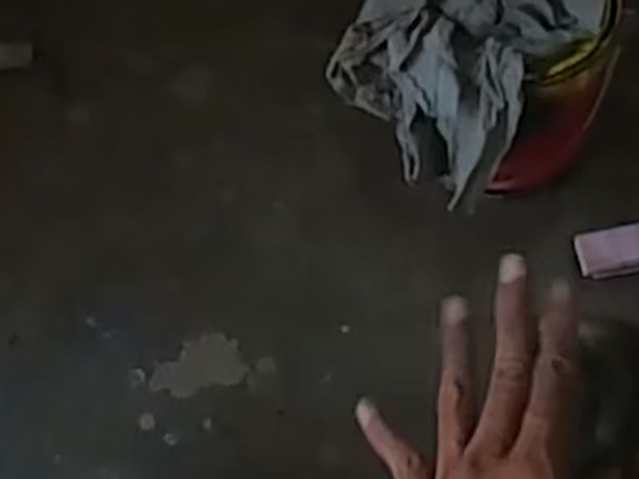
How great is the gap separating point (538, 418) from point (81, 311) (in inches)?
16.86

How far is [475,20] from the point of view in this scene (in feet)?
2.263

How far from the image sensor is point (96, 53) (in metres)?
0.877

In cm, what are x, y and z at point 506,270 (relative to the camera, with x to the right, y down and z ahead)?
(8.6, 1.4, 48.9)

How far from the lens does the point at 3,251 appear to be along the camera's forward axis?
79.7cm

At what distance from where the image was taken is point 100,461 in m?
0.738

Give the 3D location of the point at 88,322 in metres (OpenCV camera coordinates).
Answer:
(-0.161, 0.059, 0.778)

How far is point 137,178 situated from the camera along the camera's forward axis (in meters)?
0.825

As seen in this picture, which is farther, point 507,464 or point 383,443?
point 383,443

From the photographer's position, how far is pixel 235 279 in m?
0.805

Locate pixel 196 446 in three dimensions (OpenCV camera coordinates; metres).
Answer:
(-0.081, 0.138, 0.726)

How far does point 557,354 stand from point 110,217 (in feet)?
1.441

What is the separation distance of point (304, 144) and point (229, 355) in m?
0.183

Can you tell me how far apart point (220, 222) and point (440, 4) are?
243 mm

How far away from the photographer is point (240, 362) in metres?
0.752

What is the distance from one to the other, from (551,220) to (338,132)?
0.179 meters

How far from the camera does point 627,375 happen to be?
499 mm

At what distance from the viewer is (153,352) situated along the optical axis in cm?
77.0

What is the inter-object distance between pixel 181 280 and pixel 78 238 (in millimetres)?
79
